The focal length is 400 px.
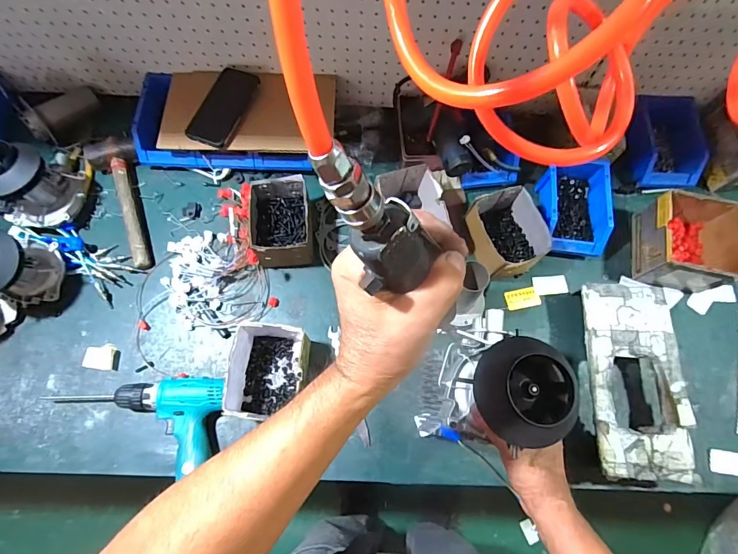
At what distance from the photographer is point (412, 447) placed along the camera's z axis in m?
0.672

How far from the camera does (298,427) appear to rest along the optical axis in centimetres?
27.9

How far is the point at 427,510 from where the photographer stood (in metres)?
1.262

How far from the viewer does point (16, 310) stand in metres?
0.712

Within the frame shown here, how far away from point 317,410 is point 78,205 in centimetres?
74.3

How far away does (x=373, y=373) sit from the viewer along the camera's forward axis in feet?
0.896

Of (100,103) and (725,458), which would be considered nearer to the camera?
(725,458)

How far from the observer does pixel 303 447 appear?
0.276 m

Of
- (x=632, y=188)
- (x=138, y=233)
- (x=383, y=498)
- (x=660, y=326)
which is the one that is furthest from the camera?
(x=383, y=498)

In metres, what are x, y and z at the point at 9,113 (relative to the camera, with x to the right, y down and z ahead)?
(-0.708, -0.322, 0.780)

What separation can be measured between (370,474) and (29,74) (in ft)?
3.401

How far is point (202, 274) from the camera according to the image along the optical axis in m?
0.744

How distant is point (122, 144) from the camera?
2.578 ft

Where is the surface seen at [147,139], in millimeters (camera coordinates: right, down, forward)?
(-441, -273, 788)

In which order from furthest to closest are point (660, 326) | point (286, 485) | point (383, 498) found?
point (383, 498) → point (660, 326) → point (286, 485)

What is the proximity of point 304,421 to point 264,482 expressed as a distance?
0.048 meters

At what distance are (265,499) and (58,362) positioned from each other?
0.647 metres

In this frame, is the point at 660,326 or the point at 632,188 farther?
the point at 632,188

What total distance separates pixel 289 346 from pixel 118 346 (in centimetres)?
31.0

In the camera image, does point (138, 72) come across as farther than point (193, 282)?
Yes

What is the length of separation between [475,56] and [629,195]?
760 mm

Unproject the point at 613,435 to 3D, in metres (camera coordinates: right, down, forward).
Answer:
(0.384, 0.249, 0.623)

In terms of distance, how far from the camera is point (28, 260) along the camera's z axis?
2.139ft
